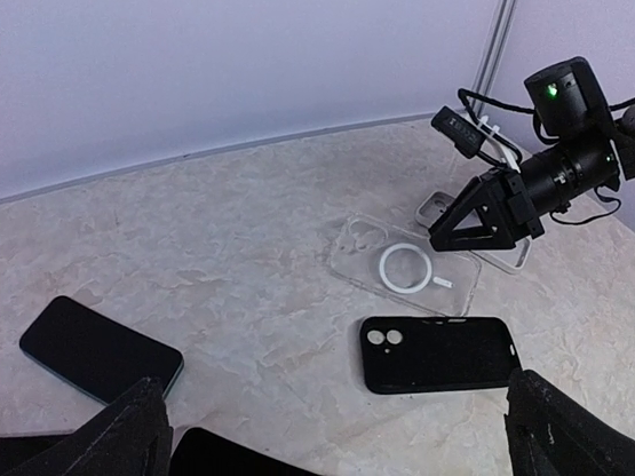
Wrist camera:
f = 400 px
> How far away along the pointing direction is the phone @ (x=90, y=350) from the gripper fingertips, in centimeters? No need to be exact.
13 centimeters.
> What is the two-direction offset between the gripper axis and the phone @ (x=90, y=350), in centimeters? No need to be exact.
Go 20 centimeters to the left and 14 centimeters down.
